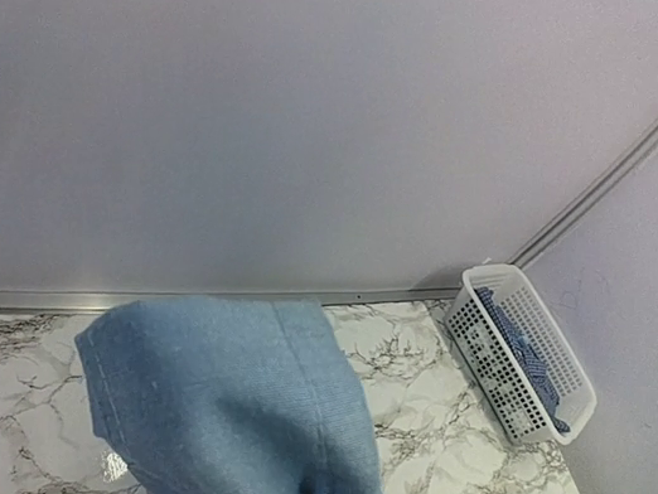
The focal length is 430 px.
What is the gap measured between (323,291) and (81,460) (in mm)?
419

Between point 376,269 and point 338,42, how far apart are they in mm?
401

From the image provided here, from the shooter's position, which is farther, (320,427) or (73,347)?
(73,347)

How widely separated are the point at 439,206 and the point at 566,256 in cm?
42.6

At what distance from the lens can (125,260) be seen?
416 mm

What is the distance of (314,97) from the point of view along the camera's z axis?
1.142 ft

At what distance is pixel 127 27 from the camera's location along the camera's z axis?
9.19 inches

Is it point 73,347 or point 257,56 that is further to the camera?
point 73,347

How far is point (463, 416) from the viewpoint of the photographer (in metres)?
0.63

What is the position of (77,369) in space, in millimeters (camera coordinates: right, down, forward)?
(-255, 125, 367)

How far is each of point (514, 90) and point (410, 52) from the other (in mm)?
168

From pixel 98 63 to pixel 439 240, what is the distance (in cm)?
54.6

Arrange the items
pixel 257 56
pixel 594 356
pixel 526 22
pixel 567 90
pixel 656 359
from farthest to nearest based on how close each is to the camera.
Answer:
pixel 594 356
pixel 656 359
pixel 567 90
pixel 526 22
pixel 257 56

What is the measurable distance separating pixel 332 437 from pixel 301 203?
15.59 inches

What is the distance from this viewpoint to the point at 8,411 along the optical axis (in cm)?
29.9

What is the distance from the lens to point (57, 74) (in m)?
0.23

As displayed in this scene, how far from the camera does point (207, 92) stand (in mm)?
303

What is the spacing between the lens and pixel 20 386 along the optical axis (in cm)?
32.1

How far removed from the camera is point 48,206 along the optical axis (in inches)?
12.51

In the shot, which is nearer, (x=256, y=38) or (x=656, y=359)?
(x=256, y=38)

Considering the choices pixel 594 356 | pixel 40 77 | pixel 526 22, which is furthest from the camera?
pixel 594 356

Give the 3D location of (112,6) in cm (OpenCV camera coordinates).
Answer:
(-13.6, -15.4, 21.7)

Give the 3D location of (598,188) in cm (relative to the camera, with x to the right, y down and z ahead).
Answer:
(54.6, -11.9, 74.0)
